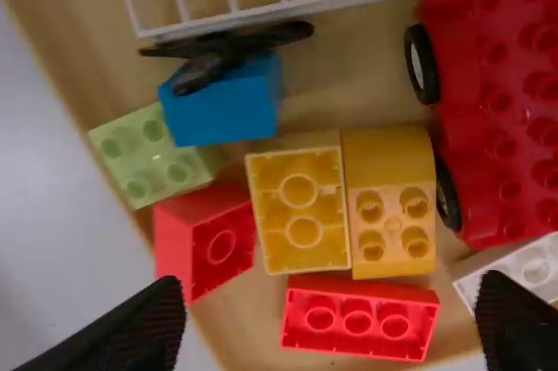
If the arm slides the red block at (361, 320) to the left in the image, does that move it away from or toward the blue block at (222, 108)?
toward
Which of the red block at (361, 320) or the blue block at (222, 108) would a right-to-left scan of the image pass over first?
the red block
